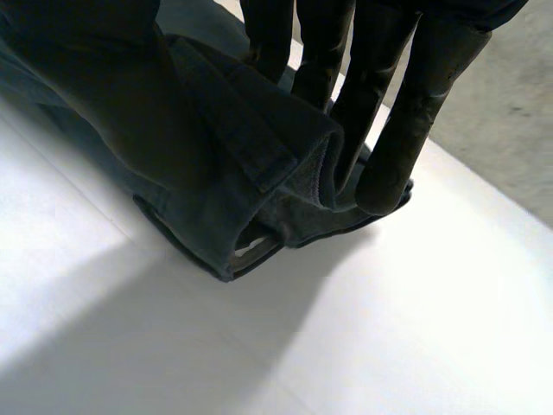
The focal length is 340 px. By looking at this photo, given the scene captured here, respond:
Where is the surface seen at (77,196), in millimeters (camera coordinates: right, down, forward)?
(-93, -4, 160)

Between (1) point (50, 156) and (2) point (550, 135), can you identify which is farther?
(2) point (550, 135)

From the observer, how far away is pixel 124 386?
0.12 metres

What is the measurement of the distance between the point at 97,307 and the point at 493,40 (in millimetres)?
603

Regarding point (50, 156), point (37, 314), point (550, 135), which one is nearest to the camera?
point (37, 314)

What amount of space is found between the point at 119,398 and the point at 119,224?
0.08 meters

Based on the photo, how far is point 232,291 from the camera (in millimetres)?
165

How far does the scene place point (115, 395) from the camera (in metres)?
0.12

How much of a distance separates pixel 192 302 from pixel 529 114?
1.901 ft

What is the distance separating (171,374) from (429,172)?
44.1 centimetres

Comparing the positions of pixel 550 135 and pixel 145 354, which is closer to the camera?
pixel 145 354

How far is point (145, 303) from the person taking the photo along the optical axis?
0.14 metres

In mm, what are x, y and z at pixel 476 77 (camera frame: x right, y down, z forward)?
(314, -197, 522)

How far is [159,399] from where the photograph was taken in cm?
12.1

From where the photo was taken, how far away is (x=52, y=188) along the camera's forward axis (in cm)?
15.7

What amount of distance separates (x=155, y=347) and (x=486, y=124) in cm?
59.0

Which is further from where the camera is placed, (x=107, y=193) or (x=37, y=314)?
(x=107, y=193)

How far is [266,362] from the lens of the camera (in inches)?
6.00

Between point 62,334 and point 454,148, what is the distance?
2.002 ft

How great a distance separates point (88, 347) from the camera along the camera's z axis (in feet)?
0.40

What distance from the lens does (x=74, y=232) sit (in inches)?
5.89

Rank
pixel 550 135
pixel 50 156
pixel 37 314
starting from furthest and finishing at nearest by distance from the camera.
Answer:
pixel 550 135
pixel 50 156
pixel 37 314

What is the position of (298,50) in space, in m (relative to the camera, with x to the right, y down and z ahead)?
(0.044, -0.272, 0.598)
